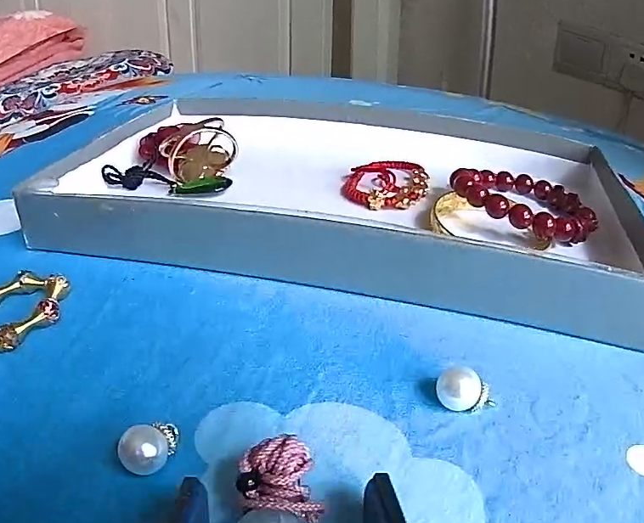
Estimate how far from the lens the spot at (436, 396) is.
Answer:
6.2 inches, roughly.
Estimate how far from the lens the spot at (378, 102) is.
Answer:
18.7 inches, roughly.
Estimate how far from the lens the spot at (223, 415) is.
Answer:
5.9 inches, roughly.
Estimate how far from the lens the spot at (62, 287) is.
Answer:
8.1 inches, roughly.
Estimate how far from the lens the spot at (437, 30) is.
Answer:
32.5 inches, roughly.
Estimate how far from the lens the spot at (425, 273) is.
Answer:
7.4 inches, roughly.
